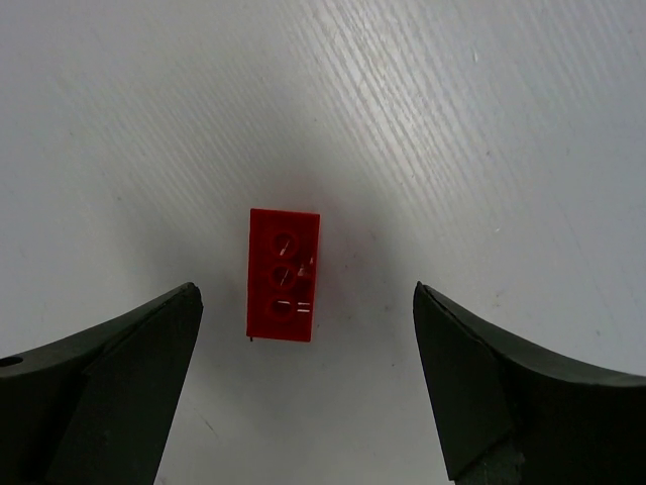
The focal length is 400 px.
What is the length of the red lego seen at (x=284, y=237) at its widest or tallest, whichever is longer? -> 2.5 inches
